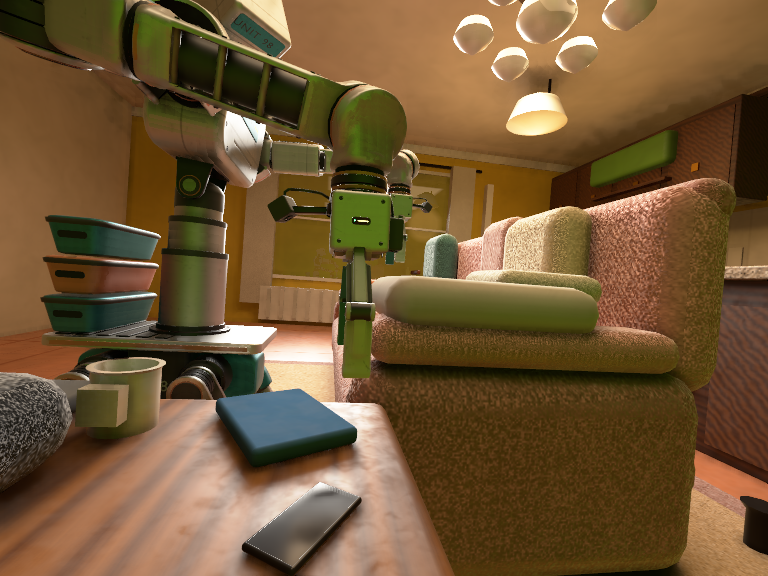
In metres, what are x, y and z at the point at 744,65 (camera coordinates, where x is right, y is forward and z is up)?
(3.155, 3.108, 1.947)

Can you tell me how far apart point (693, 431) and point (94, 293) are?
1.507 meters

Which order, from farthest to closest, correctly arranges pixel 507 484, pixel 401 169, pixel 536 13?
pixel 536 13 → pixel 401 169 → pixel 507 484

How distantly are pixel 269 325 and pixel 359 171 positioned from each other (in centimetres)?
490.7

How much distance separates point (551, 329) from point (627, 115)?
455.0 centimetres

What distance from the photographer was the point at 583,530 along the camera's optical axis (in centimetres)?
85.3

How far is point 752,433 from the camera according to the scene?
1.544m

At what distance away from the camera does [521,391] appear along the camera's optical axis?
0.834 metres

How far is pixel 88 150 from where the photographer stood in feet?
13.201

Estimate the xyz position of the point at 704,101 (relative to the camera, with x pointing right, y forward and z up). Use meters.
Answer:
(3.341, 3.701, 1.944)

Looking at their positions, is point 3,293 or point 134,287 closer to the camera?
point 134,287

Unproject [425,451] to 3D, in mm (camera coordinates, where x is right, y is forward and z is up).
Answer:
(92, 787, -362)

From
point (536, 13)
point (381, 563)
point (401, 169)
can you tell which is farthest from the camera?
point (536, 13)

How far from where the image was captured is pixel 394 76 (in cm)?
366.5

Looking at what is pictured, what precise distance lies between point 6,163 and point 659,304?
4.628 metres

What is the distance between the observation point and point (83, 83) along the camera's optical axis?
387.2cm

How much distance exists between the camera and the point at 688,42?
288.4 cm

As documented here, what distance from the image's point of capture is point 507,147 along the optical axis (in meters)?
5.267

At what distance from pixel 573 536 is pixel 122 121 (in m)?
6.049

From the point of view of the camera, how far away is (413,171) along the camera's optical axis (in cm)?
94.9

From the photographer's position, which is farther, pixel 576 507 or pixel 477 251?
pixel 477 251

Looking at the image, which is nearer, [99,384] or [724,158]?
[99,384]

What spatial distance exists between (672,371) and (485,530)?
0.664 metres
